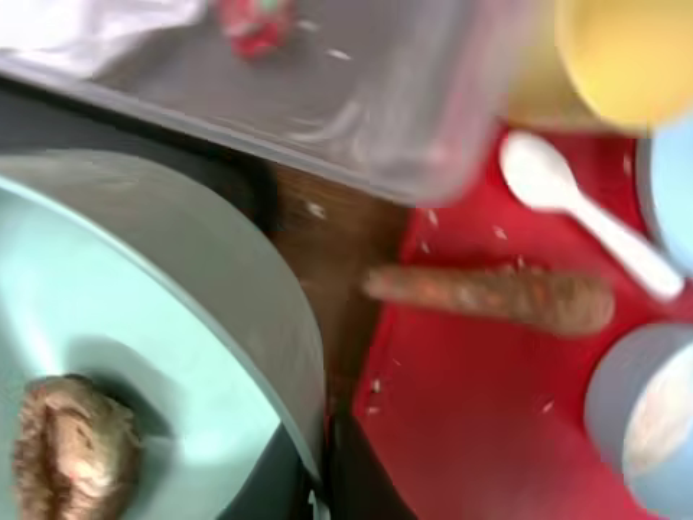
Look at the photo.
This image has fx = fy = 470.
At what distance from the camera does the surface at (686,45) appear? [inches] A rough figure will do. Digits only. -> 8
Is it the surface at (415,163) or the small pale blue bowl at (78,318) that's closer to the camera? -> small pale blue bowl at (78,318)
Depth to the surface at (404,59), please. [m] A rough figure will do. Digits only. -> 0.24
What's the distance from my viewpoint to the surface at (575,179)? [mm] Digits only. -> 277
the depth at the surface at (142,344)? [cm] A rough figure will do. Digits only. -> 13
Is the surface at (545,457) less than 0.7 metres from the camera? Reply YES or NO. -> YES.
